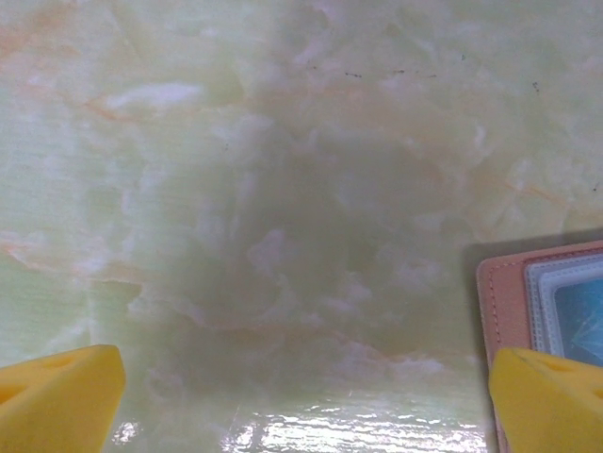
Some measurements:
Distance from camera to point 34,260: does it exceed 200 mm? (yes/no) no
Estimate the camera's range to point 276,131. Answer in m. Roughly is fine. 0.12 m
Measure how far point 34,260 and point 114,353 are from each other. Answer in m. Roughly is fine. 0.05 m
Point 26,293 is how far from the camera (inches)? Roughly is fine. 4 in
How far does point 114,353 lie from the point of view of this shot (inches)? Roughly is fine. 4 in
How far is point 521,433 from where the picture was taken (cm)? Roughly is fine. 8 cm
